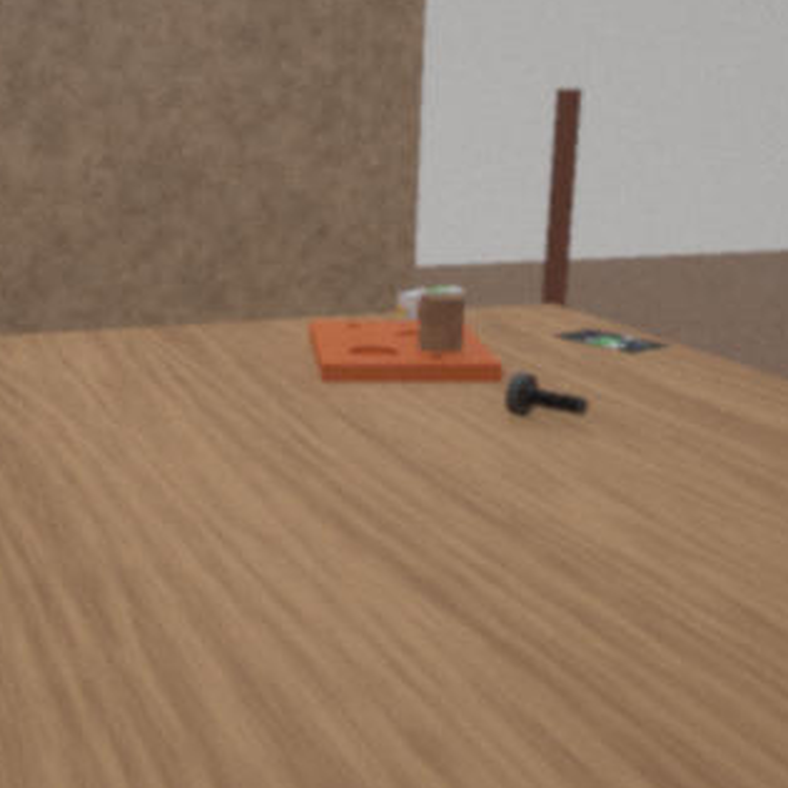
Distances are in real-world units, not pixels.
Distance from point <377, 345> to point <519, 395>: 0.179 m
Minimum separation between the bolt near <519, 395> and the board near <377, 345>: 0.078 m
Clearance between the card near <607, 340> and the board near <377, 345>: 0.079 m
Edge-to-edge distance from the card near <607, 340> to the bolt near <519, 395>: 0.216 m
